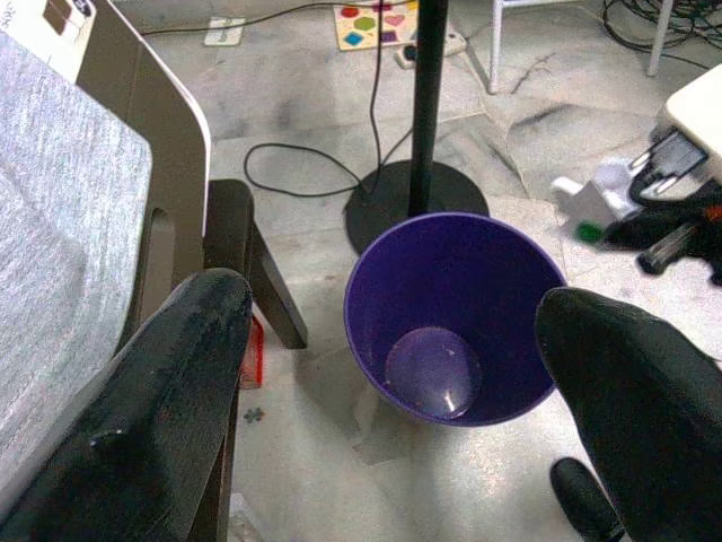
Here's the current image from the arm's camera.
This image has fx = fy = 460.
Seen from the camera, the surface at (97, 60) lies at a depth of 10.1 in.
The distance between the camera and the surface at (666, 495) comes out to 2.5 in.
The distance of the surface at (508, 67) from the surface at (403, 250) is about 30.8 in.
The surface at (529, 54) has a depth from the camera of 46.2 in.
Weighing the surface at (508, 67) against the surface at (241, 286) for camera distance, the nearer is the surface at (241, 286).
